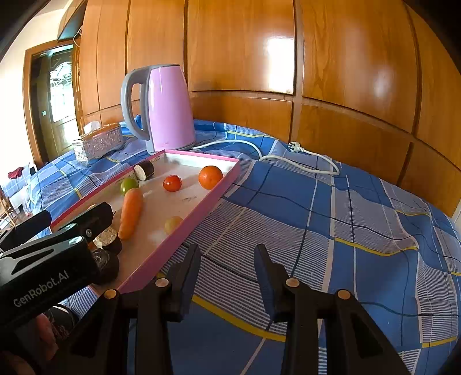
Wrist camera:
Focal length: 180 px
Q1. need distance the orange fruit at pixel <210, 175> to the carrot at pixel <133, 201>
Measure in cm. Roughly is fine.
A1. 12 cm

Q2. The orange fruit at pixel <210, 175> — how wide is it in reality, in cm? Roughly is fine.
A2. 3 cm

